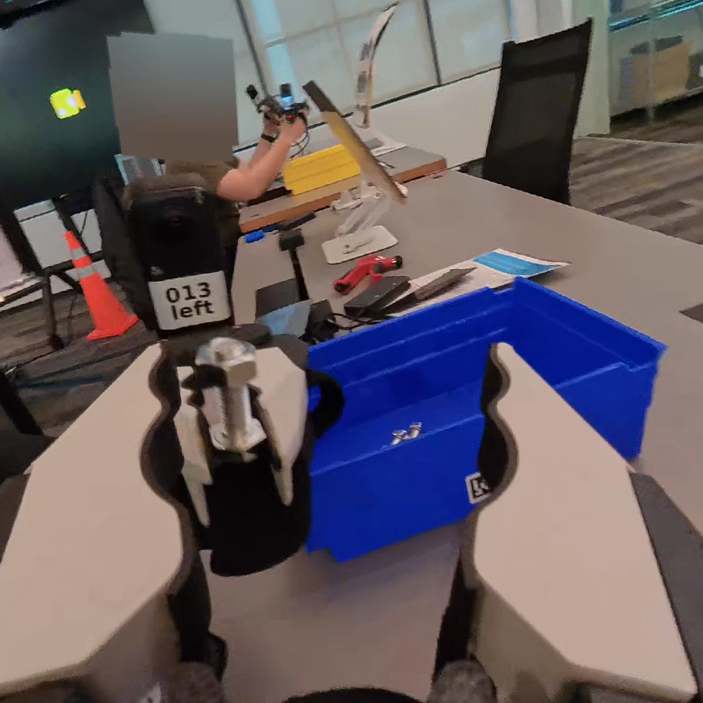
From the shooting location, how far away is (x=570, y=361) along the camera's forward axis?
50.5 centimetres

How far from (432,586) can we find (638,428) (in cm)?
20.4

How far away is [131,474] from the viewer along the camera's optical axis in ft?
0.277

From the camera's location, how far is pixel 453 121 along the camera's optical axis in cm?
513.3

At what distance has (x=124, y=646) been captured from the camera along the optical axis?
60 mm

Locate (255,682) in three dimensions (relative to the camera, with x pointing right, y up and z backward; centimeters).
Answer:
(-6.6, -22.4, -33.7)

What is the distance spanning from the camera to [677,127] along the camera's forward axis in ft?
14.805

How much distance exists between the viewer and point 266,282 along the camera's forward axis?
1.274 metres

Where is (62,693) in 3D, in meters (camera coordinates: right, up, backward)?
(-0.032, -0.038, -0.054)

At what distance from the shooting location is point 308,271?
125.7cm

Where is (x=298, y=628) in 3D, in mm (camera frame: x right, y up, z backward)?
(-40, -203, -368)

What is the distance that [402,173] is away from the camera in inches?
74.59

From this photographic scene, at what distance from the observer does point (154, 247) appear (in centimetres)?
26.8
